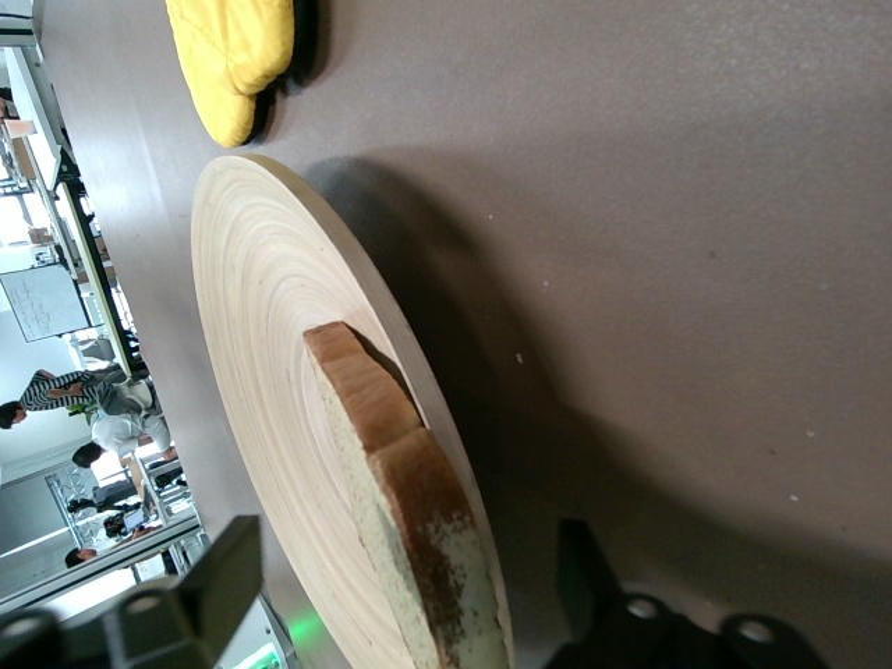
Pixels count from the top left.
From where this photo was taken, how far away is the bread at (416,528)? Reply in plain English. About 12.7 centimetres.
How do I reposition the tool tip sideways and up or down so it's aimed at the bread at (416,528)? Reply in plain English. 0.3 centimetres to the right and 1.8 centimetres up should do it.
